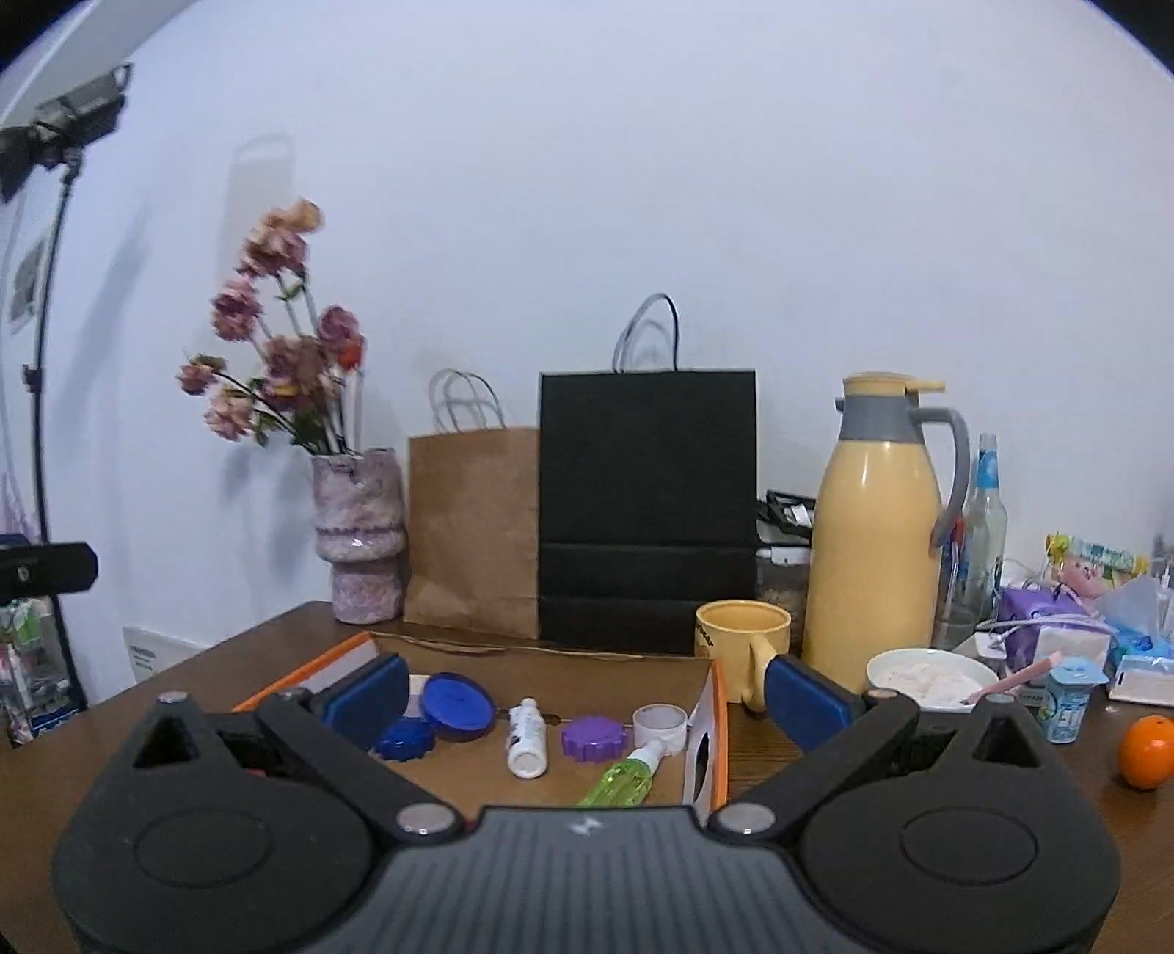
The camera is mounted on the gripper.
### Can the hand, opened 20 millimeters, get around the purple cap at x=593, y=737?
No

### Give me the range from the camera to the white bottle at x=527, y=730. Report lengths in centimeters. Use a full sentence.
The distance from the camera to the white bottle at x=527, y=730 is 40.0 centimeters.

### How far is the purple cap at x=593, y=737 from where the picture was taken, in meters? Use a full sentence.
From the viewpoint of this photo, the purple cap at x=593, y=737 is 0.410 meters away.

